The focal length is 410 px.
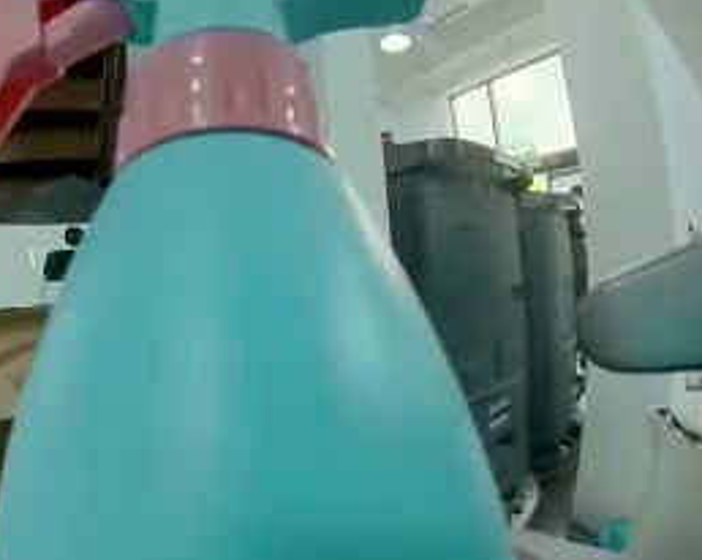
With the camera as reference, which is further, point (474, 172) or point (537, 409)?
point (537, 409)

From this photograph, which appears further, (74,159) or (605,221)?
(74,159)

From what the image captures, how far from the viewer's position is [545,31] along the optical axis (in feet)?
19.273

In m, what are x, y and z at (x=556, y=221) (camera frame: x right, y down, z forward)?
(0.732, -0.217, 1.443)

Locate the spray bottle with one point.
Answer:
[246, 542]

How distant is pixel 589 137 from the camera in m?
1.073

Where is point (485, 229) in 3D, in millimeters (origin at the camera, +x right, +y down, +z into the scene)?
(318, -121, 977)

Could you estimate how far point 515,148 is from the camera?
22.216 ft

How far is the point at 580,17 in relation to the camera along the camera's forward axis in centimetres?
103.7

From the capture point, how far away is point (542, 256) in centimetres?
139.9

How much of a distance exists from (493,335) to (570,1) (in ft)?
3.221

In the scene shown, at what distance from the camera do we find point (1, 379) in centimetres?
60.9

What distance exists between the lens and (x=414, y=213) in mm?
851

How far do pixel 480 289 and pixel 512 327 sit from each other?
171 mm

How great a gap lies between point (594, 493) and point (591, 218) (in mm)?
794

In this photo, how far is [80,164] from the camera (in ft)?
5.658

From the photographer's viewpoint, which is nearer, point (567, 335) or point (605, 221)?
point (605, 221)

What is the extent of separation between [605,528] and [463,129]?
727.4 cm
